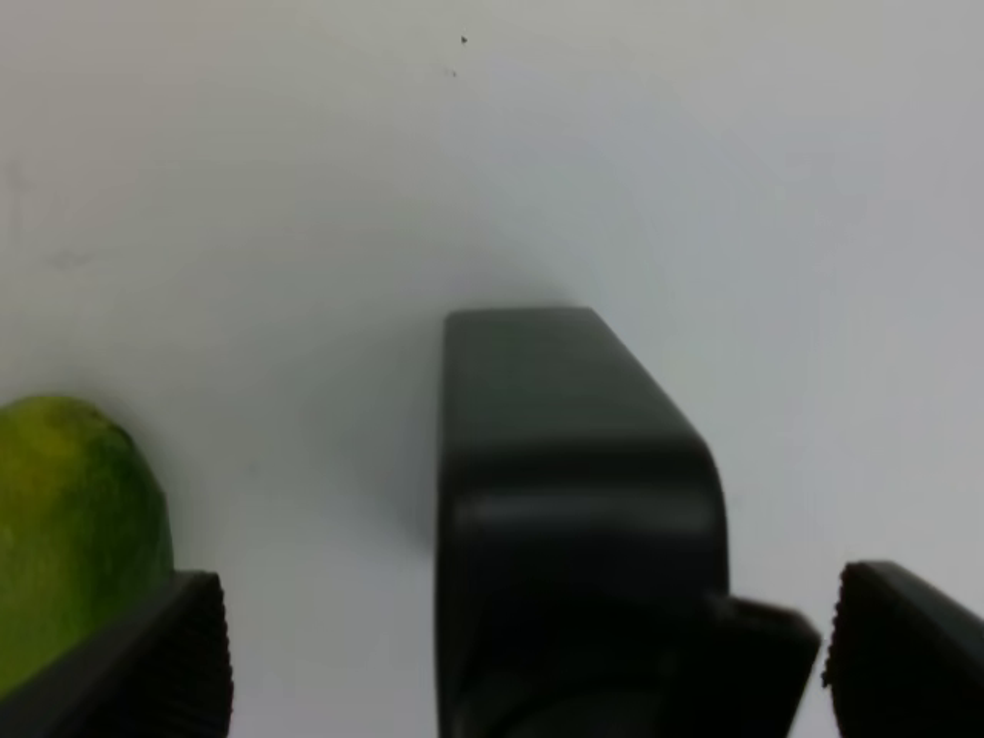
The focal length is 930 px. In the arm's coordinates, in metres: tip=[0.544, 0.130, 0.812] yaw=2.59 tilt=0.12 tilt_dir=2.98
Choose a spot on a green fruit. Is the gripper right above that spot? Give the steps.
Green fruit: pixel (83, 508)
Going straight down, the gripper lands at: (525, 602)
Error right in the image ~ -0.068 m
Error up in the image ~ -0.004 m
Image right, in the arm's axes = (cos(yaw), sin(yaw)) = (cos(2.59), sin(2.59)) = (-0.852, 0.524)
Image up, in the arm's axes = (-sin(yaw), cos(yaw)) = (-0.524, -0.852)
Move = error right * image right + error up * image up = -0.068 * (-0.852, 0.524) + (-0.004) * (-0.524, -0.852) = (0.060, -0.032) m
Target = tip + move = (0.544, 0.130) + (0.060, -0.032) = (0.604, 0.098) m
Length of the move = sqrt(0.060**2 + (-0.032)**2) = 0.068 m
Lined up (within 0.02 m)? 0.068 >= 0.02, so no
